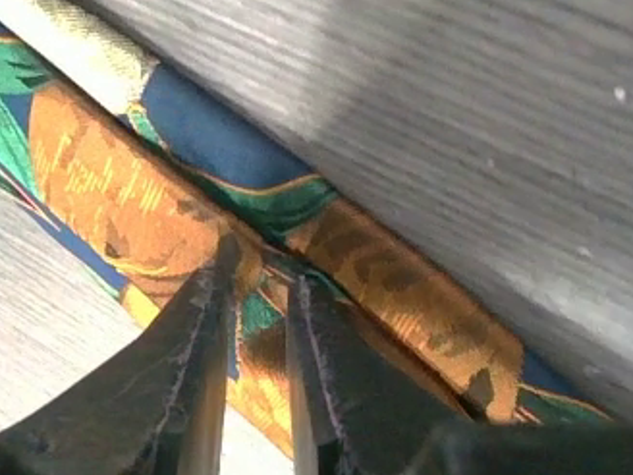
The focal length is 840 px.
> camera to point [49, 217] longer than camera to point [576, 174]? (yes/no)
Yes.
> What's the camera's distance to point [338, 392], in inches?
About 3.6 in.
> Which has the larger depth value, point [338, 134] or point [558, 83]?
Point [338, 134].
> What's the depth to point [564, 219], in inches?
About 4.5 in.
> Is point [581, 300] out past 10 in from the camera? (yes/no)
No.
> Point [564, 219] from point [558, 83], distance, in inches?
About 0.8 in.
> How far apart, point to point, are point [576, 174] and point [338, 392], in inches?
About 1.7 in.
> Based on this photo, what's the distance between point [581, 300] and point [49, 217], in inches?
About 4.1 in.
